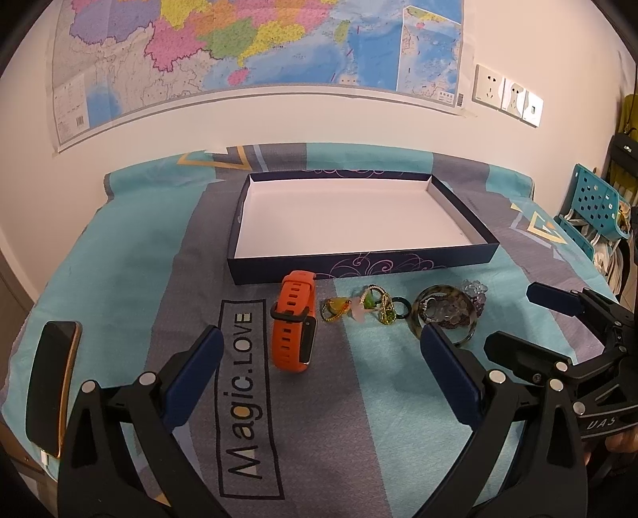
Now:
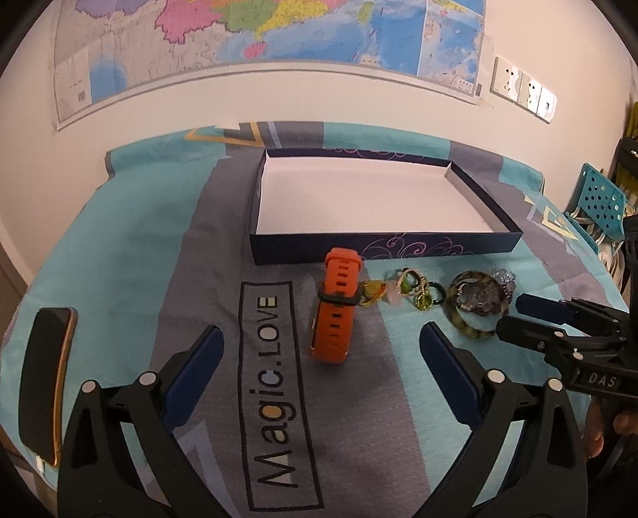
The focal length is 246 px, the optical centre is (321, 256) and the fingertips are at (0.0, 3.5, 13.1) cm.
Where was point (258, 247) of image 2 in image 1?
[237, 269]
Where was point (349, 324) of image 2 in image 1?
[298, 338]
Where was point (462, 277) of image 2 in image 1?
[429, 291]
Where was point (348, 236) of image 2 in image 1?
[314, 258]
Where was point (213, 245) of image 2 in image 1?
[199, 267]
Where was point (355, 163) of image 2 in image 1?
[335, 184]
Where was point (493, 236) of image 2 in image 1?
[467, 248]
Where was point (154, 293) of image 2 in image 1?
[148, 311]
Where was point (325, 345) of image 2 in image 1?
[278, 356]
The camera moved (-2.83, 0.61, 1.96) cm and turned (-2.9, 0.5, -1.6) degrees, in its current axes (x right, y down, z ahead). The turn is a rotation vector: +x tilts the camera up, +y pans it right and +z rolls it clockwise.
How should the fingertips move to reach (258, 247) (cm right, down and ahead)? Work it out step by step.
Same point in image 1: (237, 269)
Lens distortion: too large to triangulate
Depth by eye: about 18.2 cm
Right of the camera = (x - centre x) * depth / focal length = (258 - 321) * 18.2 / 246 = -4.7 cm
Down from the camera = (y - centre y) * depth / focal length = (247 - 256) * 18.2 / 246 = -0.7 cm
Offset = (right, down, depth) - fingertips = (-4.7, -0.7, 18.2) - (0.0, 3.5, 13.1) = (-4.7, -4.2, 5.1) cm
Is that point where the fingertips would close? no
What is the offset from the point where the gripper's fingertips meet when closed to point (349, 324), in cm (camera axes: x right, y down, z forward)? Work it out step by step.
Same point in image 1: (298, 338)
Lens distortion: small
Without the rotation = (298, 338) rotated by (2.9, -0.5, 1.6) degrees = (294, 324)
Parallax in x = 294 - 349 = -55 px
Pixels from centre = 294 - 321 = -27 px
Depth = (focal length * move right - pixels from centre * move ahead) / parallax = (246 * (-2.83) - (-27) * 1.96) / (-55) = (-696.18 - (-52.92)) / (-55) = -643.26 / (-55) = 11.7 cm
Right of the camera = (x - centre x) * depth / focal length = (349 - 321) * 11.7 / 246 = 1.3 cm
Down from the camera = (y - centre y) * depth / focal length = (324 - 256) * 11.7 / 246 = 3.2 cm
Offset = (right, down, depth) - fingertips = (1.3, 3.2, 11.7) - (0.0, 3.5, 13.1) = (1.3, -0.3, -1.4) cm
Is that point where the fingertips would close? yes
